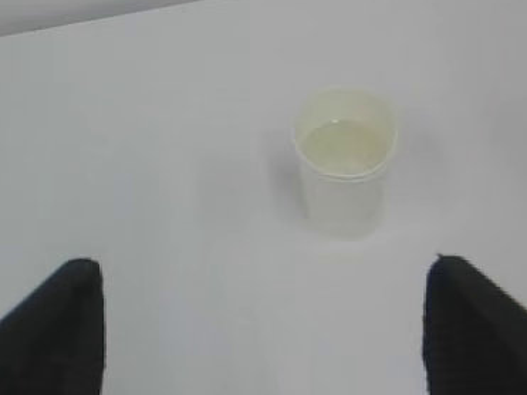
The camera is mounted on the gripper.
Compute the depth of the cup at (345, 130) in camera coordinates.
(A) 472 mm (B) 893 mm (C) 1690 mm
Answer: A
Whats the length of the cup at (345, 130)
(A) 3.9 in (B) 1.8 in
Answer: A
